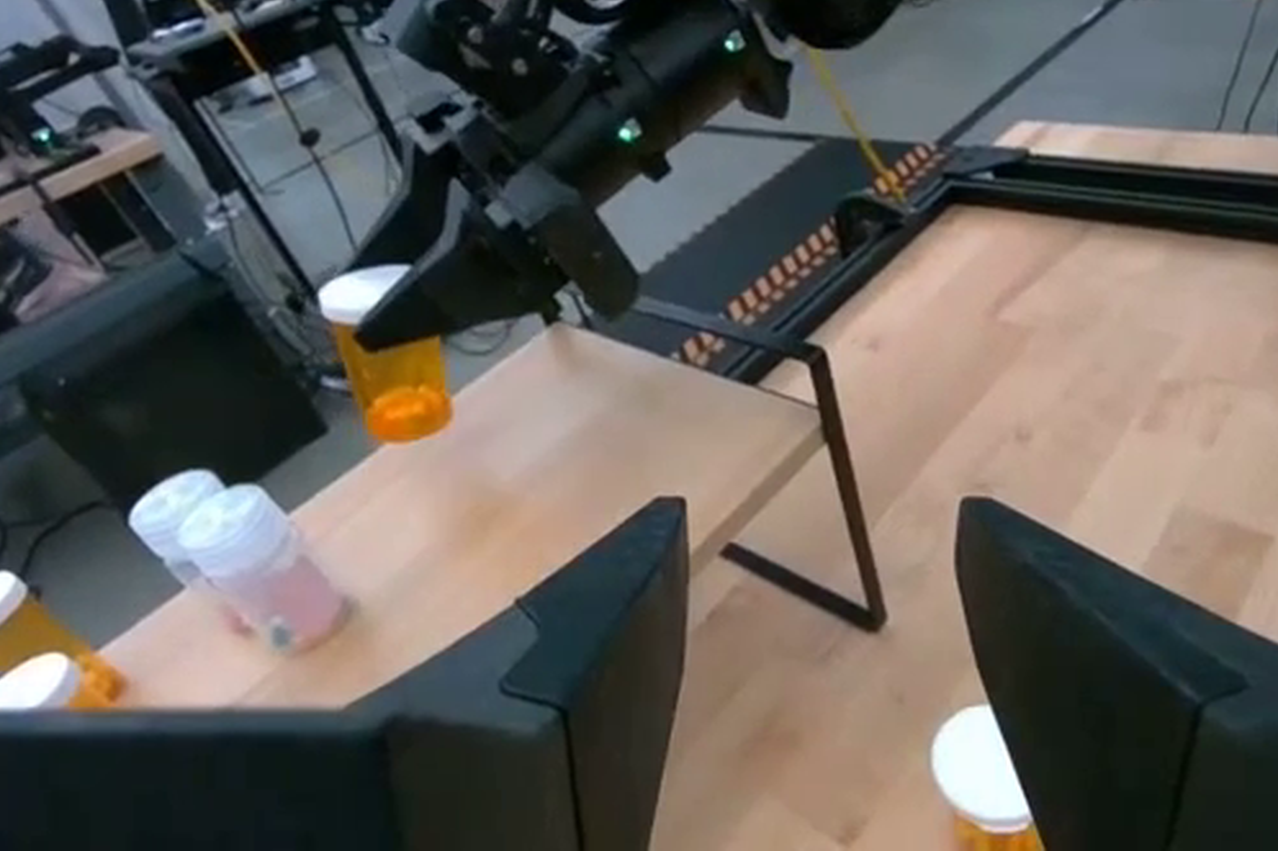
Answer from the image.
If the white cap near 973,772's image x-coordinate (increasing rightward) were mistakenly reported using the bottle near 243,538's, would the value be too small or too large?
too small
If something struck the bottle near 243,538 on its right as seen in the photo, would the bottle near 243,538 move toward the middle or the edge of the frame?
the edge
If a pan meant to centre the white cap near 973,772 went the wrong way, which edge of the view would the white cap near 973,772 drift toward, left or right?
right
